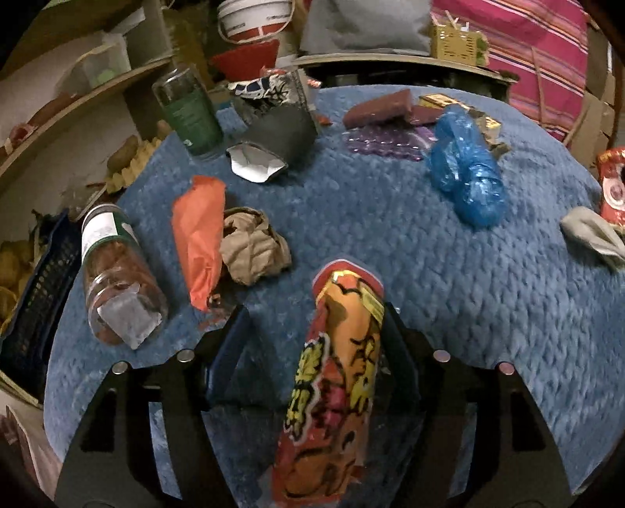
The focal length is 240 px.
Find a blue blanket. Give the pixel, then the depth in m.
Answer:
(352,219), 0.168 m

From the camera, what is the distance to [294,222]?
17.4cm

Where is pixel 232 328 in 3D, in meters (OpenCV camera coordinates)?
(-0.033, 0.033, 0.092)

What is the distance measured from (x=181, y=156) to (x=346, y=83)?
68.5 cm

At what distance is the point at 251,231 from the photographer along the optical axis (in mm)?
126

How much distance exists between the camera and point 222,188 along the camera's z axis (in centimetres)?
18.1

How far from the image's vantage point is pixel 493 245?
0.132m

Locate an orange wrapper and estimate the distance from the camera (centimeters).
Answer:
(199, 235), 12.4 centimeters

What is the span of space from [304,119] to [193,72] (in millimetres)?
143

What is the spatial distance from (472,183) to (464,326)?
9.1 cm

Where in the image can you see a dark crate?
[35, 297]

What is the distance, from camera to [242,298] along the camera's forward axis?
0.138 m

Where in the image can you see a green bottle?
[188, 113]

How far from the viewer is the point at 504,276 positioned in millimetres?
116

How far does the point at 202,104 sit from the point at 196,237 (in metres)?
0.196

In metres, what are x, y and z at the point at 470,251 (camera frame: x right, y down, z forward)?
(0.104, 0.001, 0.134)

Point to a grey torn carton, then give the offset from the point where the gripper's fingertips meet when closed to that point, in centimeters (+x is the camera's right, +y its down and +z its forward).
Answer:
(274,133), offset (-3.2, -13.1, 5.4)

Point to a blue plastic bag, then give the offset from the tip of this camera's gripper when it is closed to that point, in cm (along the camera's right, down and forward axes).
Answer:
[465,172], offset (10.5, -8.7, 0.5)

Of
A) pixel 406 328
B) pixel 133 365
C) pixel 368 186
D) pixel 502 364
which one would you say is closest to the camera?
pixel 502 364

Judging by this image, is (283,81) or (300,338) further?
(283,81)

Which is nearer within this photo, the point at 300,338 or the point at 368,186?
the point at 300,338

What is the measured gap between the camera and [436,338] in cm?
10.5

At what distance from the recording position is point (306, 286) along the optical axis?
0.138 m
